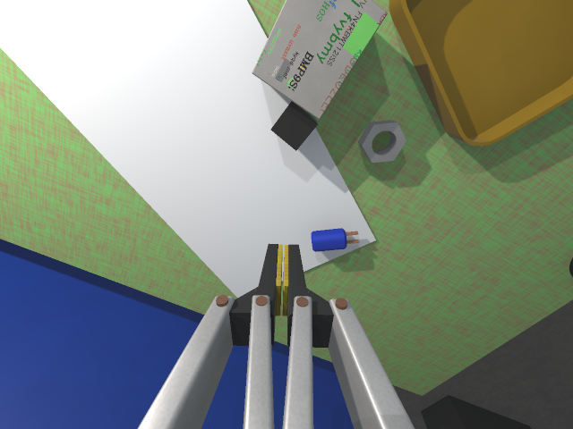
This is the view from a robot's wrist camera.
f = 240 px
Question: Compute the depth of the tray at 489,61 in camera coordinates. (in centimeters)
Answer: Approximately 22.3 centimeters.

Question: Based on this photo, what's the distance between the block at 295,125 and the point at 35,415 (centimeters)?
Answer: 54.1 centimeters or so.

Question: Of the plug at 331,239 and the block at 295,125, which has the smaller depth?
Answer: Looks like the block.

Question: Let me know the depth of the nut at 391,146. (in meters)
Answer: 0.255 meters from the camera.

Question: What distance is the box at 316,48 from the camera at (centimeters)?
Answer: Somewhere near 18.9 centimeters.

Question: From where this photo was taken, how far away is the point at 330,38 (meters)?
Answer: The depth is 0.185 meters.

